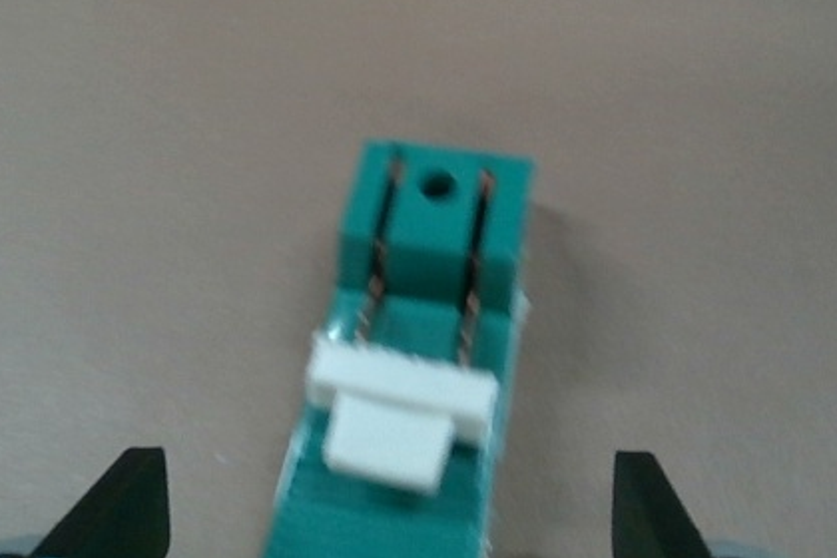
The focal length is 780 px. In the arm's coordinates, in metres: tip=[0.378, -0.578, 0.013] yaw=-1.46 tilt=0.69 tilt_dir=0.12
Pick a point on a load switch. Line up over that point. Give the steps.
Load switch: at (403, 415)
Going straight down, the gripper lands at: (390, 496)
Offset right in the picture ~ 0.003 m
Offset up in the picture ~ 0.011 m
Picture right, in the arm's axes = (cos(yaw), sin(yaw)) = (cos(-1.46), sin(-1.46)) = (0.111, -0.994)
Picture up, in the arm's axes = (-sin(yaw), cos(yaw)) = (0.994, 0.111)
Move = offset right * picture right + offset up * picture up = 0.003 * (0.111, -0.994) + 0.011 * (0.994, 0.111) = (0.011, -0.002) m
Target = tip + move = (0.378, -0.578) + (0.011, -0.002) = (0.389, -0.580) m
Length of the move = sqrt(0.011**2 + (-0.002)**2) = 0.011 m
Lined up to begin with (within 0.02 m)? 0.011 < 0.02, so yes
